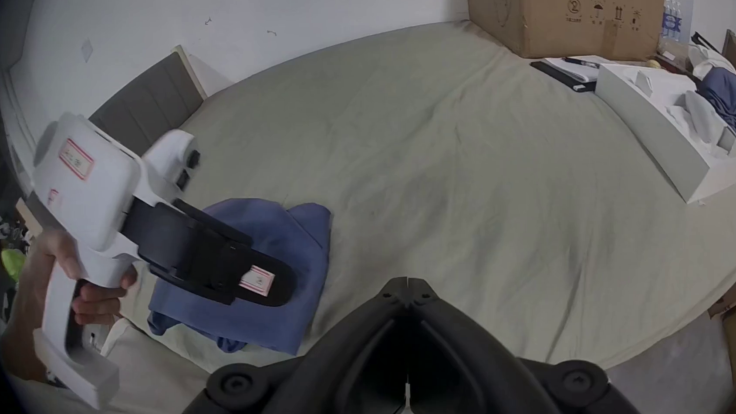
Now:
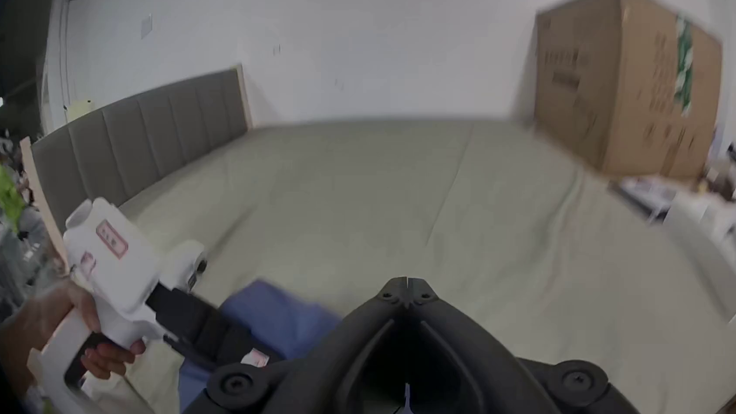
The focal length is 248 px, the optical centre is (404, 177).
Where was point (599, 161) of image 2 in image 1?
[521, 45]
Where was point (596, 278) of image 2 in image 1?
[484, 145]
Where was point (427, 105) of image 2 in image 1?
[358, 28]
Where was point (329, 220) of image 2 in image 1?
[255, 147]
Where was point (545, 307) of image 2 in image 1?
[417, 175]
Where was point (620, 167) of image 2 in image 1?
[545, 49]
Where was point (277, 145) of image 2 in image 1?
[225, 104]
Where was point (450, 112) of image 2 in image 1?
[382, 29]
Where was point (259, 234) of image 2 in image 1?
[207, 176]
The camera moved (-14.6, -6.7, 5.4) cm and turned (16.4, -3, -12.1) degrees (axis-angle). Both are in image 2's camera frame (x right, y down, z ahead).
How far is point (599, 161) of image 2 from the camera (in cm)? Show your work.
In image 1: (521, 45)
Lens distortion: too large to triangulate
Estimated depth ≈ 52.9 cm
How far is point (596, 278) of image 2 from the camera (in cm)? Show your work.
In image 1: (484, 145)
Lens distortion: too large to triangulate
Estimated depth ≈ 25.9 cm
